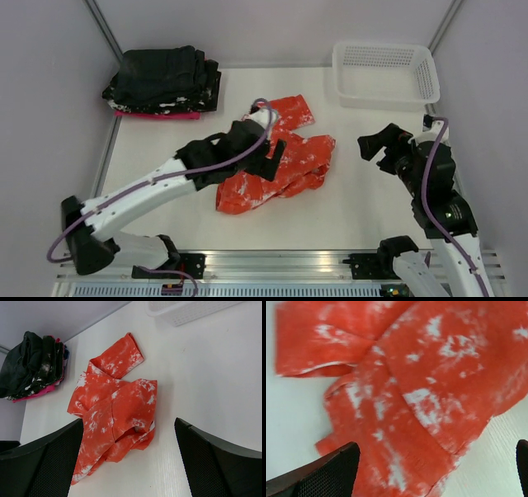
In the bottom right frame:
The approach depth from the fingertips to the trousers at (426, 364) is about 13.0 cm.
